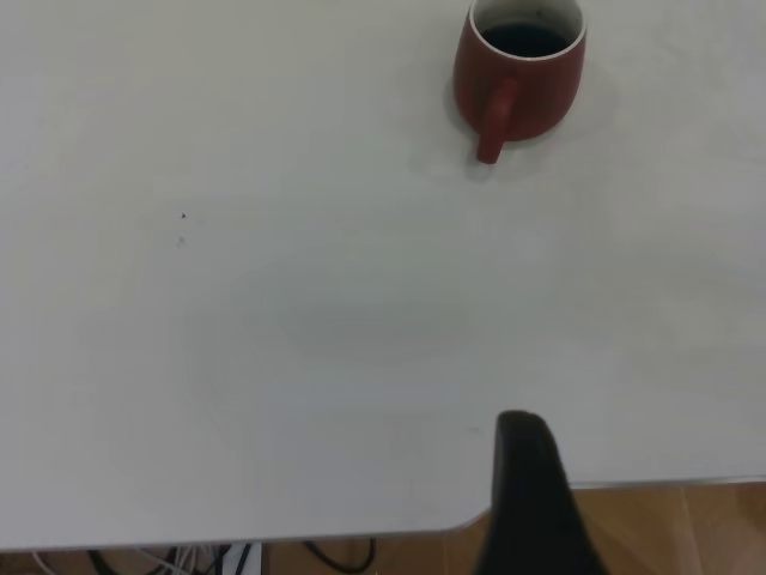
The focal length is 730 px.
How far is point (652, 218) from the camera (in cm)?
54.6
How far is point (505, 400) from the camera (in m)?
0.49
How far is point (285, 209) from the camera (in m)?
0.55
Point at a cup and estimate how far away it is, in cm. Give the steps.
Position in the image: (521, 78)
Opposite edges: (453, 82), (579, 82)
Apparent span = 579 - 453 = 126 px
Actual span ≈ 9.4 cm
Distance = focal length · actual span / apparent span = 730 · 9.4 / 126 = 54.5 cm
